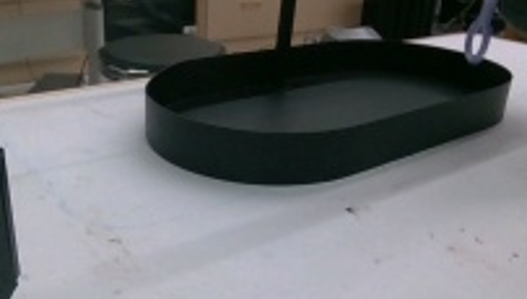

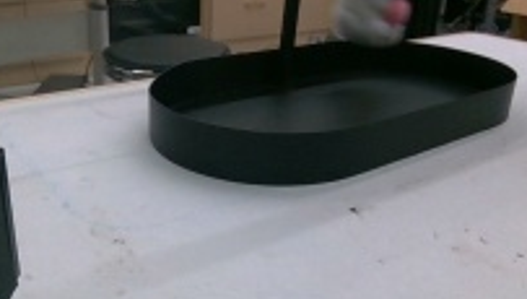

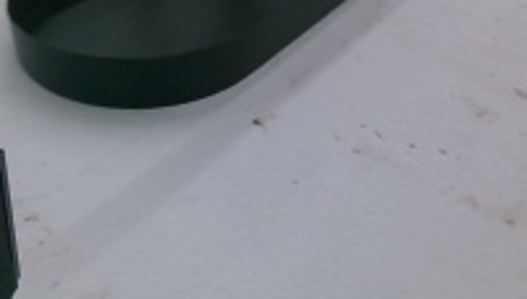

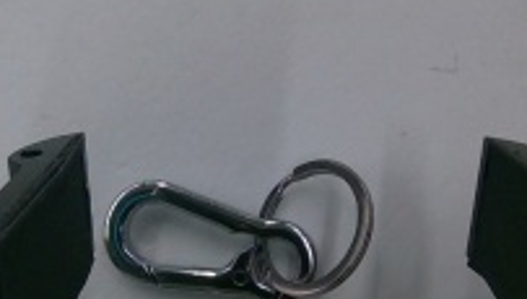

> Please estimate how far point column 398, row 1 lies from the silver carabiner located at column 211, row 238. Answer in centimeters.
7.8 cm
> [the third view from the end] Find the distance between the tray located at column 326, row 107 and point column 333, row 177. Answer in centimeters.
12.1 cm
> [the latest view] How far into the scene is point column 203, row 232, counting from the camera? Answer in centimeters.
13.2 cm
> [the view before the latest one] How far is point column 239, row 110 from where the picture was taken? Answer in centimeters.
28.4 cm
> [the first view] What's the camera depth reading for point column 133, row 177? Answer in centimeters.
29.6 cm
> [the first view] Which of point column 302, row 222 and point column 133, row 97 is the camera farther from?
point column 133, row 97
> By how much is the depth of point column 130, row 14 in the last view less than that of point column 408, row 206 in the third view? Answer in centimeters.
9.2 cm
